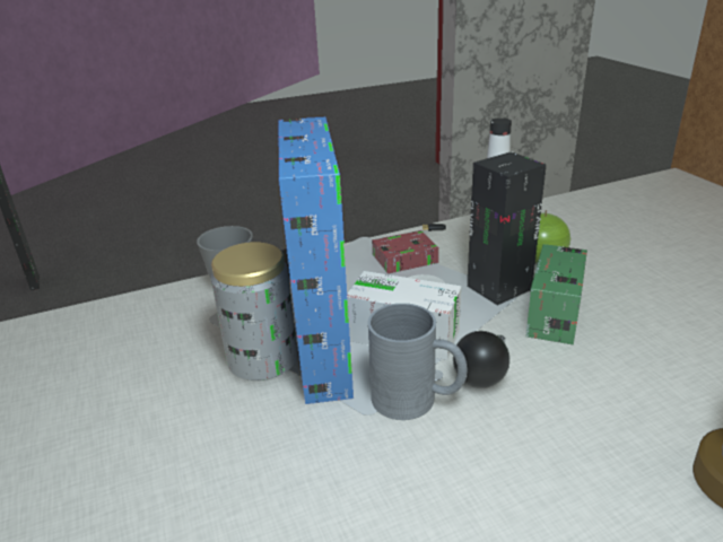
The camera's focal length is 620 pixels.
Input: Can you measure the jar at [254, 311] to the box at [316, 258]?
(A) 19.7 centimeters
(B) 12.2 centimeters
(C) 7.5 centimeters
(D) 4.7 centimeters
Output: (B) 12.2 centimeters
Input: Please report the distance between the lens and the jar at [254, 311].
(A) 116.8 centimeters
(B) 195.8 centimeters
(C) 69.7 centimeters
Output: (C) 69.7 centimeters
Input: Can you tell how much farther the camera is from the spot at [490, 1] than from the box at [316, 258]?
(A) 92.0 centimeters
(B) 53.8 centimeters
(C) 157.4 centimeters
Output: (C) 157.4 centimeters
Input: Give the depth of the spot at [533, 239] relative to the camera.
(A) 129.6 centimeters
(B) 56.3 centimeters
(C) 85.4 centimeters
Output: (C) 85.4 centimeters
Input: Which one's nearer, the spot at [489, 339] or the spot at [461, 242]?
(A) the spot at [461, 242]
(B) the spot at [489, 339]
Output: (B) the spot at [489, 339]
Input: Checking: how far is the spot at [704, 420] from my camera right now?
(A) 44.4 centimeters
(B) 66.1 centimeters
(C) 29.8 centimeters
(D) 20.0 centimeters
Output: (B) 66.1 centimeters
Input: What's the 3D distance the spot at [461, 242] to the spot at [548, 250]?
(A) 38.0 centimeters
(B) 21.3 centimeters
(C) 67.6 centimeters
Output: (B) 21.3 centimeters
